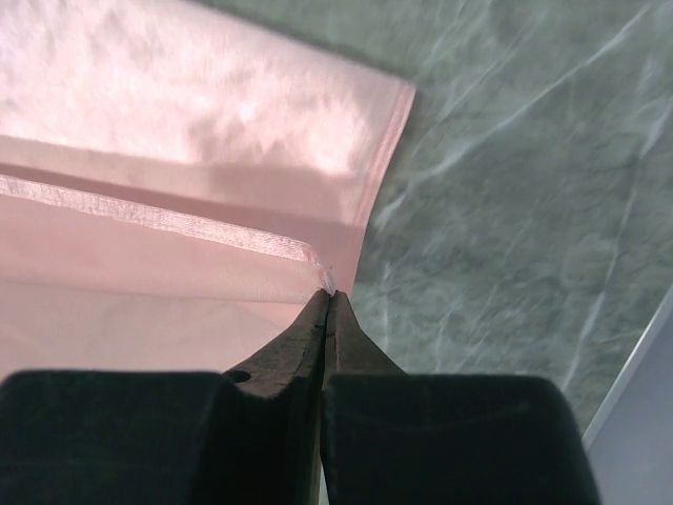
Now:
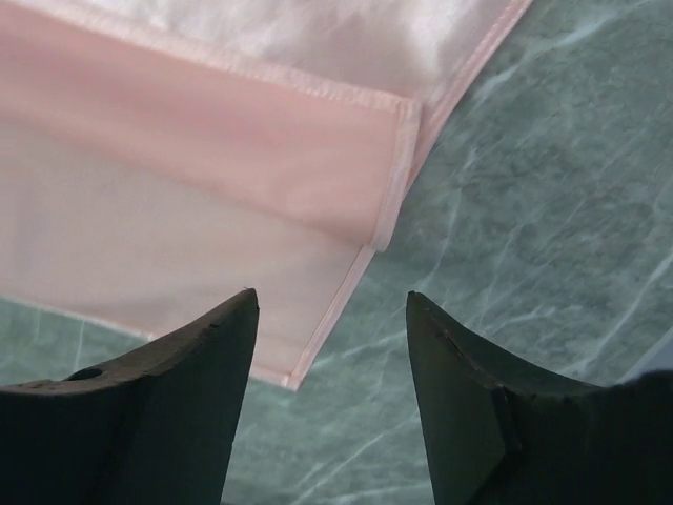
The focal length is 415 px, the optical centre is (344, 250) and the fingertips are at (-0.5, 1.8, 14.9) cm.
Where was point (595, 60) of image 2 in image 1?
[469, 177]
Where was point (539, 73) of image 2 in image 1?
[425, 195]
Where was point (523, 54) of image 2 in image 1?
[407, 184]
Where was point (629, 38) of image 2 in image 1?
[490, 157]
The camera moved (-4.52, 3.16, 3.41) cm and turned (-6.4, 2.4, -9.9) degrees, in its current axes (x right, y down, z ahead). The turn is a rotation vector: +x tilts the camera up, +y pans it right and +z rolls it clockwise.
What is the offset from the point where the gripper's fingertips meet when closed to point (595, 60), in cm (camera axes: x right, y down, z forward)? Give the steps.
Match in image 1: (469, 177)
Lens distortion: small
With the camera's turn undone = (469, 177) rotated by (6.4, -2.4, 9.9) degrees = (468, 151)
Parallax in x = 468 - 595 = -127 px
Pixels from centre = 468 - 344 = 124 px
Depth = (focal length · move right - pixels from centre · move ahead) / parallax = (415 · (-4.52) - 124 · 3.41) / (-127) = (-1875.8 - 422.84) / (-127) = -2298.64 / (-127) = 18.1 cm
Right of the camera ≈ 11.1 cm
Down from the camera ≈ -8.4 cm
From the fingertips = (right, down, depth) - fingertips = (11.1, -8.4, 18.1) - (-0.5, 1.8, 14.9) = (11.6, -10.2, 3.2) cm
Between the fingers? no
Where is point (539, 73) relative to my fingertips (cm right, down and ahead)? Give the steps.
Match in image 1: (425, 195)
Lens distortion: small
With the camera's turn undone = (425, 195) rotated by (6.4, -2.4, 9.9) degrees = (421, 161)
Parallax in x = 421 - 539 = -118 px
Pixels from centre = 421 - 344 = 77 px
Depth = (focal length · move right - pixels from centre · move ahead) / parallax = (415 · (-4.52) - 77 · 3.41) / (-118) = (-1875.8 - 262.57) / (-118) = -2138.37 / (-118) = 18.1 cm
Right of the camera = (x - centre x) · depth / focal length = (539 - 344) · 18.1 / 415 = 8.5 cm
Down from the camera = (y - centre y) · depth / focal length = (73 - 250) · 18.1 / 415 = -7.7 cm
From the fingertips = (right, down, depth) - fingertips = (8.5, -7.7, 18.1) - (-0.5, 1.8, 14.9) = (9.0, -9.5, 3.2) cm
Between the fingers? no
